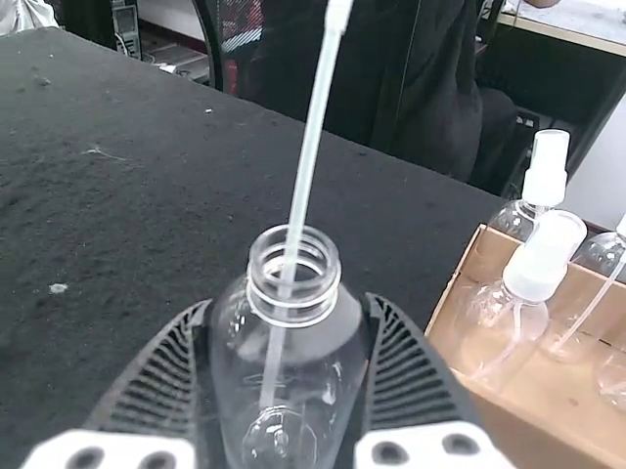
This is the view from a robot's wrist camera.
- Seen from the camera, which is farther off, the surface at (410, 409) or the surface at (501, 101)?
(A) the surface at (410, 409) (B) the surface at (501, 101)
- B
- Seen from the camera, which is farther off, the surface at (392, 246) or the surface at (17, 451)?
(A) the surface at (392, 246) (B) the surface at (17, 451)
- A
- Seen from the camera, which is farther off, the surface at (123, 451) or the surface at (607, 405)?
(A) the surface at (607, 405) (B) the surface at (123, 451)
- A
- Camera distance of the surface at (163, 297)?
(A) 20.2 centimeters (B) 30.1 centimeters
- B
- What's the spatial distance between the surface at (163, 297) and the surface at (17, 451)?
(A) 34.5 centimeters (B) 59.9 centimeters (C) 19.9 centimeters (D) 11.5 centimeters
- D
